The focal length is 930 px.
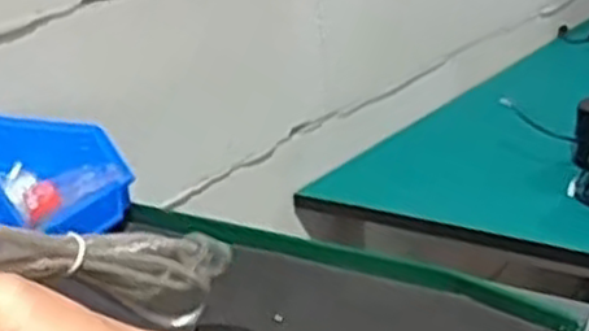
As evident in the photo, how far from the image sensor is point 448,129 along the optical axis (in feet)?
3.803

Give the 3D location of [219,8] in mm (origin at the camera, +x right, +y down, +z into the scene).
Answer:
(-76, -161, 949)

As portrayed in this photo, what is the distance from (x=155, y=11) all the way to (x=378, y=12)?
0.617 meters

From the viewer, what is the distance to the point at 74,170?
0.676 metres

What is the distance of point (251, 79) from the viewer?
0.999m

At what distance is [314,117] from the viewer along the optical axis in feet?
3.506

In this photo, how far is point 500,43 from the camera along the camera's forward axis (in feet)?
4.757

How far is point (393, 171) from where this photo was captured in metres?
1.058

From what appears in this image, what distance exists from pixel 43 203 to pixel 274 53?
0.420 m

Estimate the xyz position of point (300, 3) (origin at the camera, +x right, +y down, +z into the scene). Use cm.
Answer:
(0.7, -18.1, 103.0)

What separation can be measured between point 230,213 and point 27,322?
635 mm

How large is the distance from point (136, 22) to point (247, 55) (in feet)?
0.501

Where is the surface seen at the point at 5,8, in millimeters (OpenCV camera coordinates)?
(-227, -125, 745)

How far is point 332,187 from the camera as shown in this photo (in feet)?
3.391

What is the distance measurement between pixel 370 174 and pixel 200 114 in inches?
8.43

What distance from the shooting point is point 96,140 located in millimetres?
677

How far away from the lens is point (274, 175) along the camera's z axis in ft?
3.251
